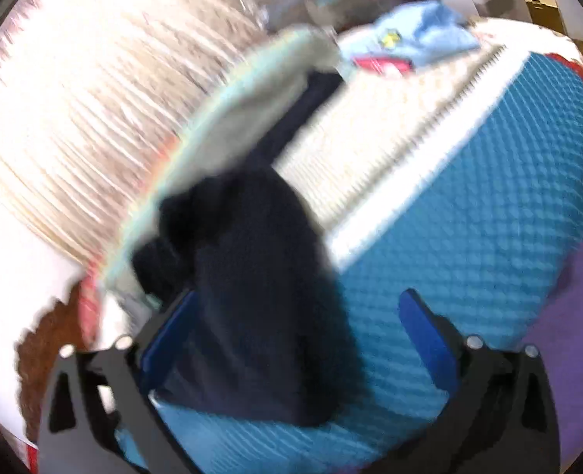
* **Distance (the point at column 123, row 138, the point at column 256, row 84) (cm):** 102.6
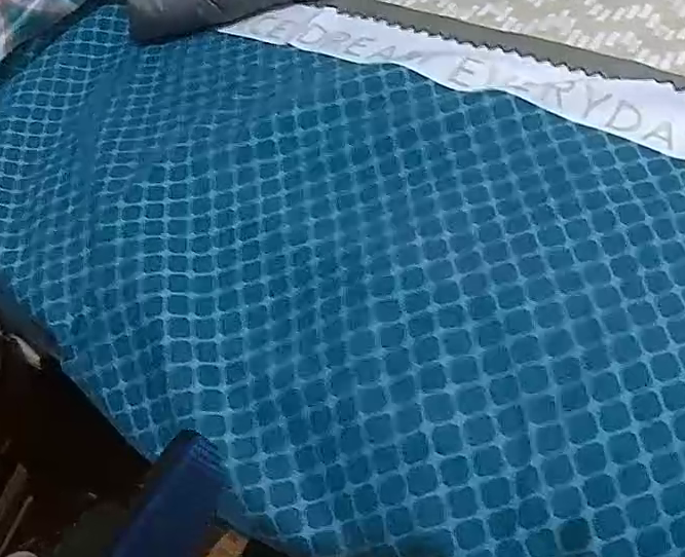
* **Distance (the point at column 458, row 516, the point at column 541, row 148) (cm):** 17.4
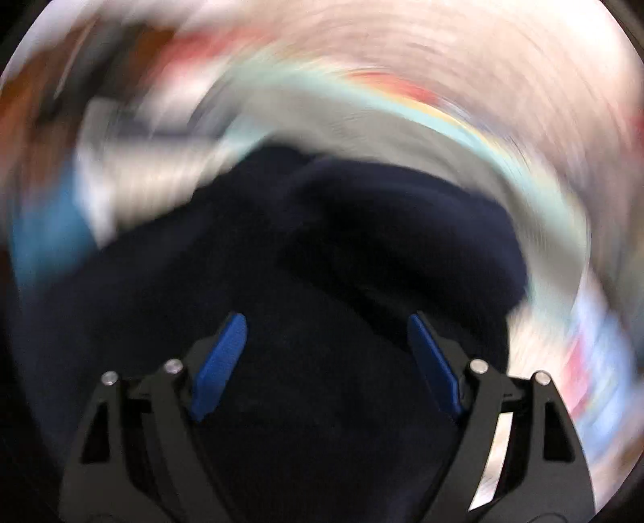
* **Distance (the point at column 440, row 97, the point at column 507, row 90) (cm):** 57.4
